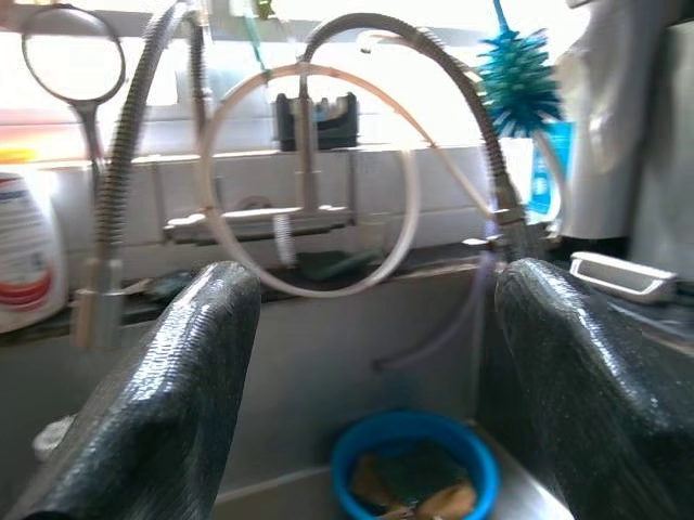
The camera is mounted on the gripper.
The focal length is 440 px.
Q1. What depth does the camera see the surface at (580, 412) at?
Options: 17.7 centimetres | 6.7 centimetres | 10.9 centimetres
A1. 6.7 centimetres

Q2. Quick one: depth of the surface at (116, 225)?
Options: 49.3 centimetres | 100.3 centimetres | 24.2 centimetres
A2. 24.2 centimetres

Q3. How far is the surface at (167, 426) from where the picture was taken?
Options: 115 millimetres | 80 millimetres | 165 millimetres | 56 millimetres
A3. 56 millimetres

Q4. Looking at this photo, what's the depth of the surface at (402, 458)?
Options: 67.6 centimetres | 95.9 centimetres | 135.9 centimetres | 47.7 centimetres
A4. 47.7 centimetres

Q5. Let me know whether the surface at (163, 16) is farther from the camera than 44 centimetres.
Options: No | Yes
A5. No

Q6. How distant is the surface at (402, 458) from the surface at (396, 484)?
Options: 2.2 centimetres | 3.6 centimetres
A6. 3.6 centimetres

